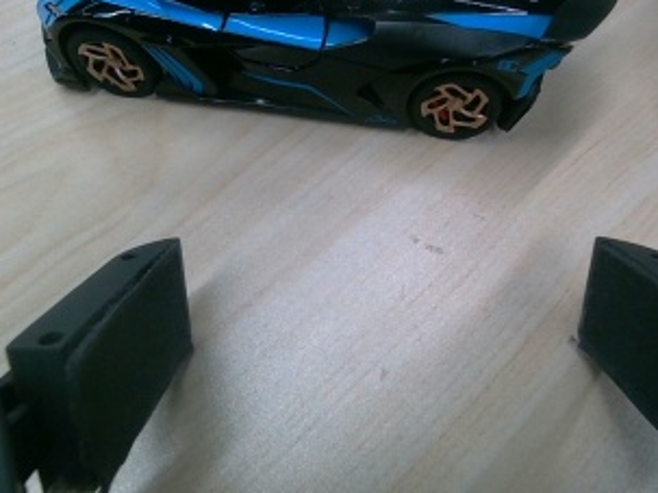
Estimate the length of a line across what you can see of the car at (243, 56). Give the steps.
True span: about 13.1 cm
Edges: (46, 56), (565, 56)
Span in the image = 565 - 46 = 519 px
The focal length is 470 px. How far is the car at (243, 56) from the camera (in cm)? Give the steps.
Depth = focal length * true span / span in the image = 470 * 13.1 / 519 = 11.9 cm
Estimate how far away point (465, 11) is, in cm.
10.6
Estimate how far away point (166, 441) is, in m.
0.089
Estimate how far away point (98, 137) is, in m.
0.124
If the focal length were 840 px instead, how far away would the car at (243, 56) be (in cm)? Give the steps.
Depth = focal length * true span / span in the image = 840 * 13.1 / 519 = 21.2 cm
